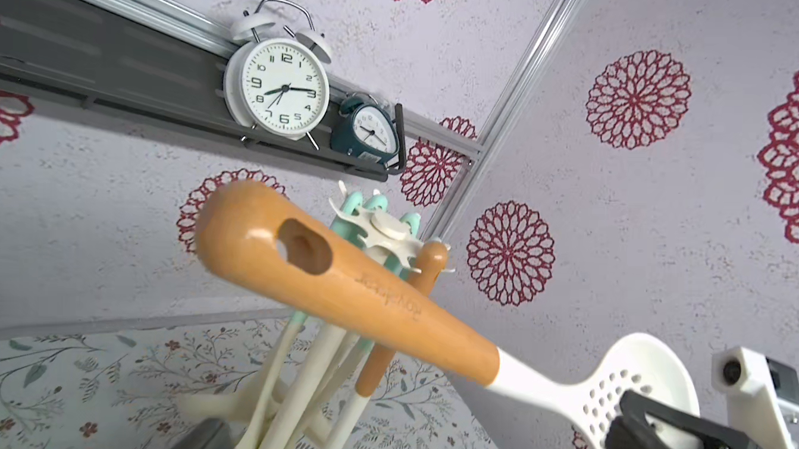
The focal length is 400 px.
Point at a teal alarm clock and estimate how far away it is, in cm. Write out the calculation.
Pixel: (363, 137)
Edges: (340, 122), (397, 139)
Apparent size = sqrt((397 - 340)^2 + (139 - 122)^2) = 59 px
Actual size ≈ 8.7 cm
Distance from the camera = focal length * actual size / apparent size = 400 * 8.7 / 59 = 59.0 cm
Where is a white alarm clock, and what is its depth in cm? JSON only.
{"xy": [276, 82], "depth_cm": 44.1}
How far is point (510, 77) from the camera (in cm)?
81.4
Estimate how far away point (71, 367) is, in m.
0.484
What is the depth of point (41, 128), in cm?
42.6
